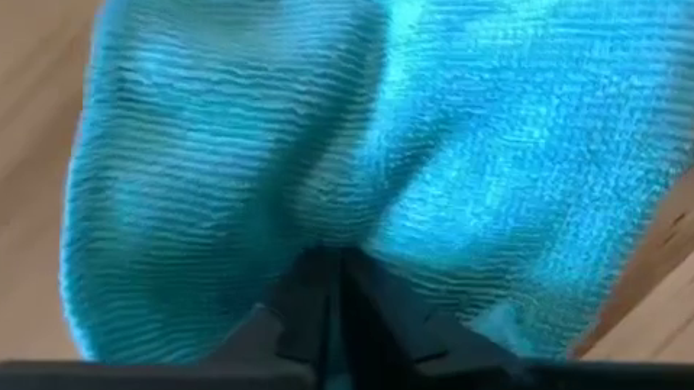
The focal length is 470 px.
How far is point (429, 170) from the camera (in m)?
0.096
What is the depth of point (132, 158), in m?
0.089
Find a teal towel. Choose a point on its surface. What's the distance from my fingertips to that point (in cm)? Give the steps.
Where the fingertips would meet: pixel (338, 272), depth ≈ 11.0 cm
Teal towel: pixel (404, 90), depth ≈ 9.5 cm
Ahead = object depth - fingertip depth = 9.5 - 11.0 = -1.5 cm
Right of the fingertips ≈ 1.2 cm
Down from the fingertips ≈ -3.9 cm
Total distance = √(ahead² + right² + down²) = √((-1.5)² + 1.2² + (-3.9)²) = 4.3 cm
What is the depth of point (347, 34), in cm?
9.6
